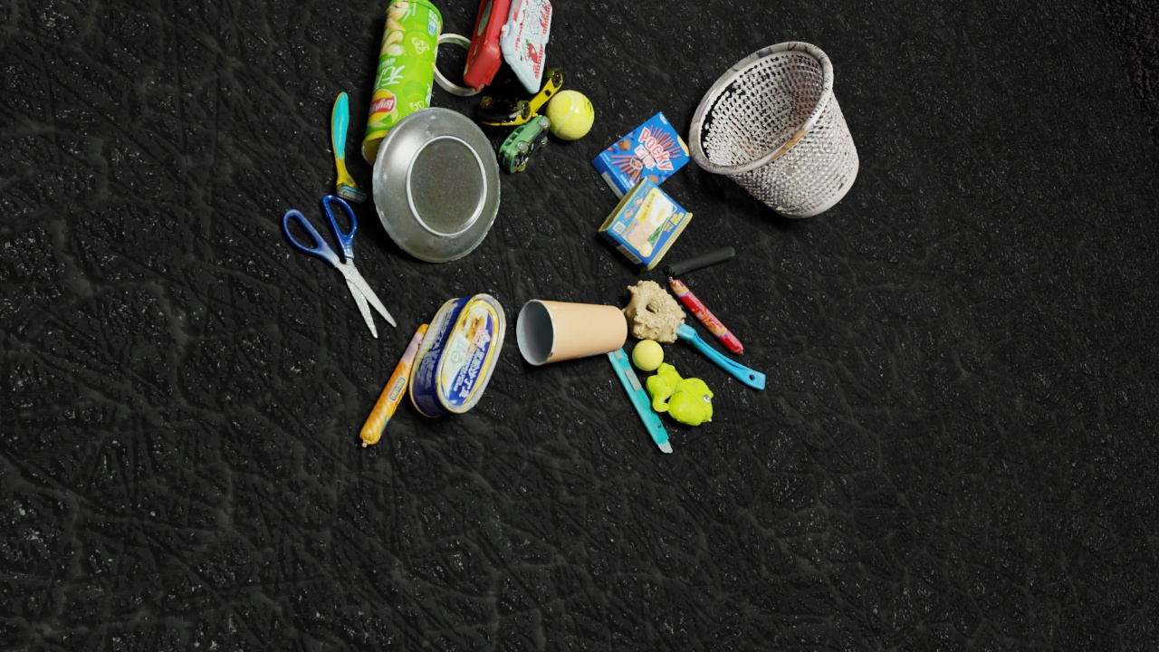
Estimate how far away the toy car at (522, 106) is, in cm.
109.1
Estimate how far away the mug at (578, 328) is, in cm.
101.3
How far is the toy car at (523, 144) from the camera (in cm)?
108.4
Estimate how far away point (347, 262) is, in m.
0.918
